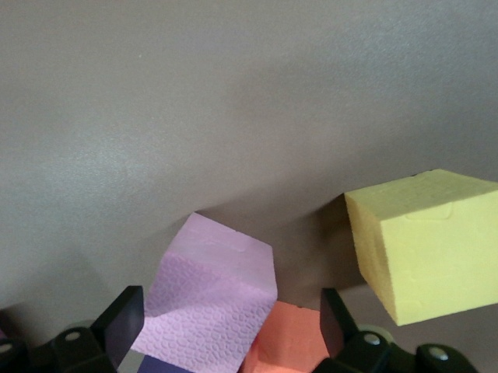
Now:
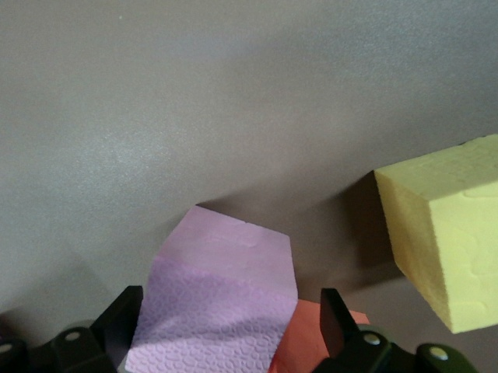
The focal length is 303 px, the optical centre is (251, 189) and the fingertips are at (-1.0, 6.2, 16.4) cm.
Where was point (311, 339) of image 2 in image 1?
[286, 330]
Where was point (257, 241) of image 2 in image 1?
[245, 247]
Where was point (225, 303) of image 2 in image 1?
[218, 294]
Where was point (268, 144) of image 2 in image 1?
[258, 167]
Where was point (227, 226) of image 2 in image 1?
[221, 233]
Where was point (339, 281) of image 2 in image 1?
[312, 285]
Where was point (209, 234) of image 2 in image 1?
[207, 238]
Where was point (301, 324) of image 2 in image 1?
[277, 317]
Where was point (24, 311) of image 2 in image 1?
[27, 305]
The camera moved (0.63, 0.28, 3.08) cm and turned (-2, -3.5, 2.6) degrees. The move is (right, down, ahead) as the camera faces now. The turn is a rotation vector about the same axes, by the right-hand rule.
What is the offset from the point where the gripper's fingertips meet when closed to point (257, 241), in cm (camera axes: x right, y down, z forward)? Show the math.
Same point in image 1: (245, 247)
Lens distortion: small
Corrected for the turn = (245, 247) rotated by (2, 3.5, -2.6) degrees = (266, 236)
Disparity in x = 266 − 257 = 9 px, too small to triangulate
Depth by eye ≈ 15.7 cm
Right of the camera = (x − centre x) × depth ÷ focal length = (257 − 251) × 15.7 ÷ 303 = 0.3 cm
Down from the camera = (y − centre y) × depth ÷ focal length = (241 − 189) × 15.7 ÷ 303 = 2.7 cm
Offset = (right, down, depth) − fingertips = (0.3, 2.7, 15.7) − (-1.0, 6.2, 16.4) = (1.3, -3.5, -0.7) cm
Between the fingers? no
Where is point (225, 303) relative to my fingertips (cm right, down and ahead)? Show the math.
Same point in image 1: (218, 294)
Lens distortion: small, but the point shifts too little to triangulate reliably
Depth by eye ≈ 11.8 cm
Right of the camera = (x − centre x) × depth ÷ focal length = (225 − 251) × 11.8 ÷ 303 = -1.0 cm
Down from the camera = (y − centre y) × depth ÷ focal length = (303 − 189) × 11.8 ÷ 303 = 4.4 cm
Offset = (right, down, depth) − fingertips = (-1.0, 4.4, 11.8) − (-1.0, 6.2, 16.4) = (0.0, -1.8, -4.6) cm
Between the fingers? no
